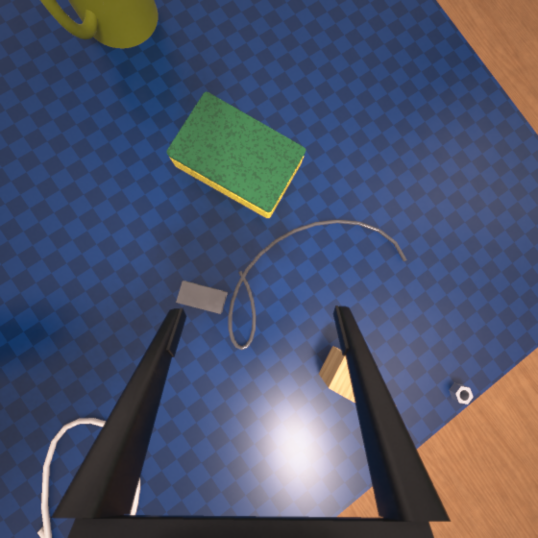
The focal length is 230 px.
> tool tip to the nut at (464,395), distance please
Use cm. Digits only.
25.2
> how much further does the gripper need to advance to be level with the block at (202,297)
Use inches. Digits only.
2.2
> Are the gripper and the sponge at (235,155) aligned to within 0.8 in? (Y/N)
N
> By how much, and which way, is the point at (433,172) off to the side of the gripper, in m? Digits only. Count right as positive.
0.188
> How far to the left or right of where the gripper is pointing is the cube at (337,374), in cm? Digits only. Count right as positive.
6.6
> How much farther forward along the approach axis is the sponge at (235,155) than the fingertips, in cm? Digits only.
15.2
